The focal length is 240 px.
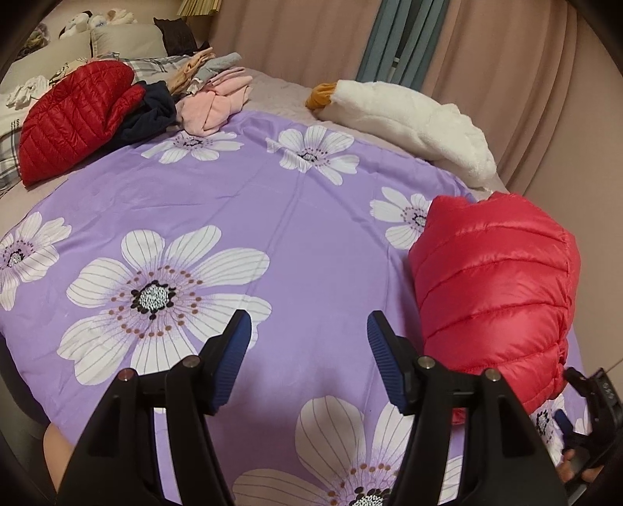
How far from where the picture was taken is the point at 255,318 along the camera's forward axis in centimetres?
21.6

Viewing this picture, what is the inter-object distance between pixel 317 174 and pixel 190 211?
0.777ft

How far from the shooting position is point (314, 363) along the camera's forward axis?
198 millimetres

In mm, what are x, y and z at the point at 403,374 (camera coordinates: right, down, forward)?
(31, 41, 70)

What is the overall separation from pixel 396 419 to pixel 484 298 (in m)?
0.131

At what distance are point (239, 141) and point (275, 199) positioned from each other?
0.267m

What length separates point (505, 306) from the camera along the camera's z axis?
137 millimetres

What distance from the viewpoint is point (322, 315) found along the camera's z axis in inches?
9.32

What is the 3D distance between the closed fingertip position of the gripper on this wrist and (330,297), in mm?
127

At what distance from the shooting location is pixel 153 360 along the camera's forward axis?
15.5cm

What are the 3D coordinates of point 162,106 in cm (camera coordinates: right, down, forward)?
(-34.8, -34.3, 38.4)

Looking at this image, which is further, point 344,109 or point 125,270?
point 344,109

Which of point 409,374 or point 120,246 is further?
point 120,246

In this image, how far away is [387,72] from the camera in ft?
2.902

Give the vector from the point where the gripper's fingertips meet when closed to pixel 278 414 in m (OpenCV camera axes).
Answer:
(-0.027, 0.092, 0.027)

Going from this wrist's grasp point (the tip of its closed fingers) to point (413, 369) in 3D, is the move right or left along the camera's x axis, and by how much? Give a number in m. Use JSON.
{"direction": "right", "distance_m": 0.036}

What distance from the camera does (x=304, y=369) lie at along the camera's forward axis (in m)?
0.191

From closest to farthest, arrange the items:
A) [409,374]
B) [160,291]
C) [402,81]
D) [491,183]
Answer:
[409,374] → [160,291] → [491,183] → [402,81]

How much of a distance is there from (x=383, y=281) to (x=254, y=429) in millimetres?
222

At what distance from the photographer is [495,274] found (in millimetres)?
154

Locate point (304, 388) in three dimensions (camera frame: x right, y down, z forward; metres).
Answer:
(-0.008, 0.112, 0.179)

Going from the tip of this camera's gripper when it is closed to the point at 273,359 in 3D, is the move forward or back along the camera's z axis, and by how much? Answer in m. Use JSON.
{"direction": "forward", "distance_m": 0.061}

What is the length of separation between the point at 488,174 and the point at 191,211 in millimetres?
703

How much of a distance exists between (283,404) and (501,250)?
0.225 meters

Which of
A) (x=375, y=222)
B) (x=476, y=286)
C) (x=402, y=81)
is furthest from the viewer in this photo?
(x=402, y=81)

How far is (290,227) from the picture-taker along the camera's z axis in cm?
32.4
